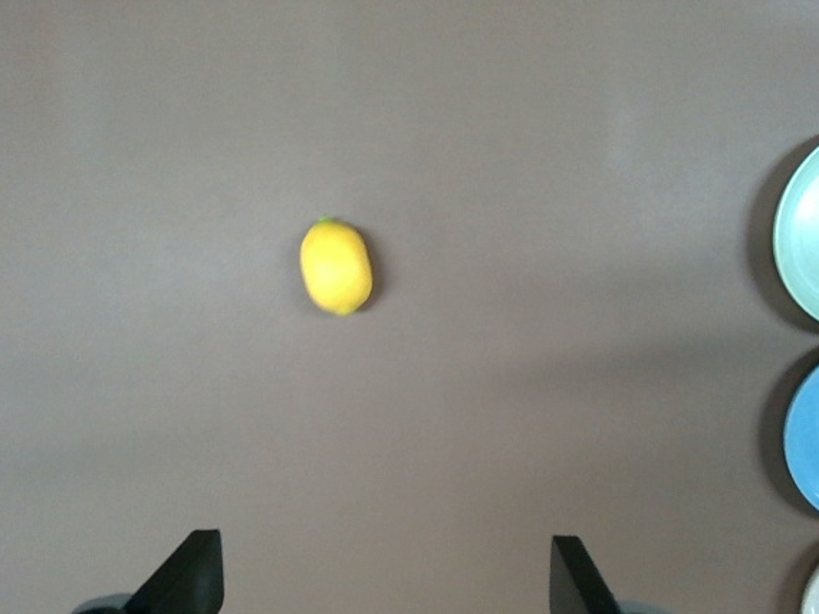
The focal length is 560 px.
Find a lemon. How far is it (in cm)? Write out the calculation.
Position in the image: (336, 272)
Edge pixels: (336, 220), (336, 314)
Size in the image = 314 - 220 = 94 px
Actual size ≈ 8.5 cm
Depth = focal length * actual size / size in the image = 560 * 8.5 / 94 = 50.6 cm
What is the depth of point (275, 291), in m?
0.556
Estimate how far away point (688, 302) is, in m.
0.547
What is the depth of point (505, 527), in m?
0.585
